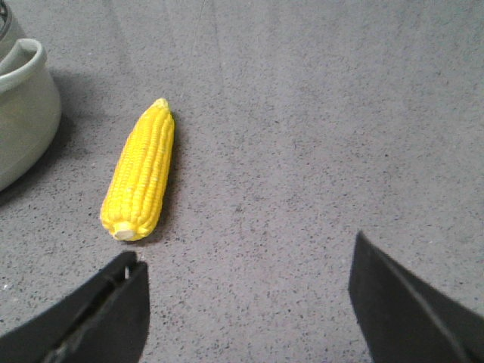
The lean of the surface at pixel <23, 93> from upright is 6 deg.
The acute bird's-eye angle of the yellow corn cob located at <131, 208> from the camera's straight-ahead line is 6 deg.
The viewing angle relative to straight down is 40 deg.
